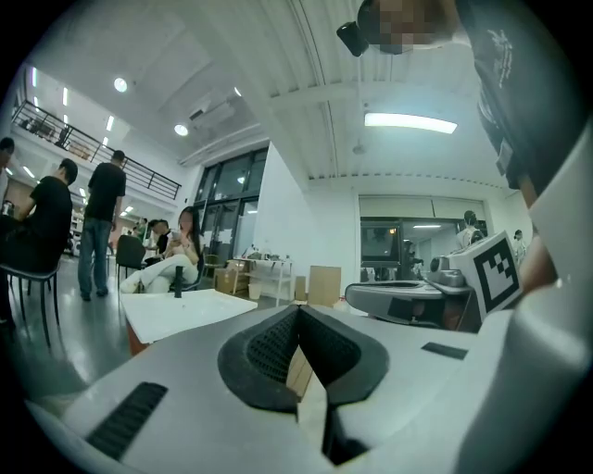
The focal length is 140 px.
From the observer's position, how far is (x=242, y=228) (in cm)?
383.9

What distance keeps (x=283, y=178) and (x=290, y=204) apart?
78.5 centimetres

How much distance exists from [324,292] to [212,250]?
350.3cm

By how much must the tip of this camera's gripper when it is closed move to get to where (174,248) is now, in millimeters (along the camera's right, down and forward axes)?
(-1137, 91, 932)

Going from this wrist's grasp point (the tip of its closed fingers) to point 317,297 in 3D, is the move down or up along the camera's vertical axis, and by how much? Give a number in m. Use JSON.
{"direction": "down", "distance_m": 1.166}

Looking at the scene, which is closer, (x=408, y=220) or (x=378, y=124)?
(x=378, y=124)

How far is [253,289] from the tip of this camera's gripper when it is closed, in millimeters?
2696

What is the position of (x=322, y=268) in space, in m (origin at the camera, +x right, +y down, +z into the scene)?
(0.493, 0.687, 2.585)

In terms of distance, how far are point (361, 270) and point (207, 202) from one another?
17.341ft

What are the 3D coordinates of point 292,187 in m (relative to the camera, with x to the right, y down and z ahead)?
(-0.113, -1.099, 3.262)

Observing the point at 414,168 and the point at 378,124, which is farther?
the point at 414,168

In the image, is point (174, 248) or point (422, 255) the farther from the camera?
point (422, 255)

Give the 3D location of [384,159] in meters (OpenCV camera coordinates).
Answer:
(1.587, -1.341, 2.131)

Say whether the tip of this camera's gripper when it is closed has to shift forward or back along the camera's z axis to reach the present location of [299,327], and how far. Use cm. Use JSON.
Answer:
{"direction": "back", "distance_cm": 2.0}

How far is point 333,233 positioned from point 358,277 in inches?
37.89

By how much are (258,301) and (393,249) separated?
283.1 centimetres

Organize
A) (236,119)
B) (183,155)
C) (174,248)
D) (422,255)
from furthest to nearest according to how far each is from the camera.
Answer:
1. (183,155)
2. (236,119)
3. (422,255)
4. (174,248)

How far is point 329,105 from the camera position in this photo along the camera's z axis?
51.45 inches

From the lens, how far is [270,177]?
3559mm

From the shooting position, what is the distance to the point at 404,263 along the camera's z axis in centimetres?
241.6

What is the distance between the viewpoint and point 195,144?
441.0 centimetres

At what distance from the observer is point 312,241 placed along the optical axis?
281.7 cm

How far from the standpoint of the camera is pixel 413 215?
2416 millimetres

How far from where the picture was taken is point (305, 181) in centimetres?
288.3

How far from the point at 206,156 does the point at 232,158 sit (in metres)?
1.254

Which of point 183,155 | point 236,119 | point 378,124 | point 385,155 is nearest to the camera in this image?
point 378,124

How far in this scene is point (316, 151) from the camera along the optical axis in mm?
2164
